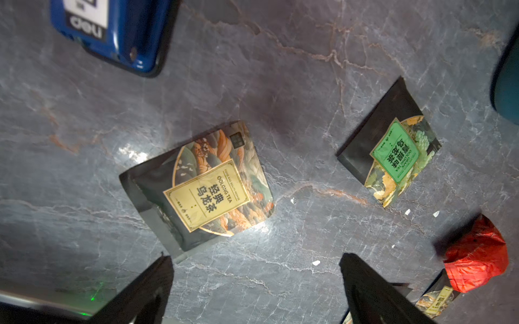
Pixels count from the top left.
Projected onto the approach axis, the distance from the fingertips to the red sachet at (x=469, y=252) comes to 3.1 inches.
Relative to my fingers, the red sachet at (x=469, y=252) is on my right.
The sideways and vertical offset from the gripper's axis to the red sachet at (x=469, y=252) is 9.6 inches right and 3.7 inches down.
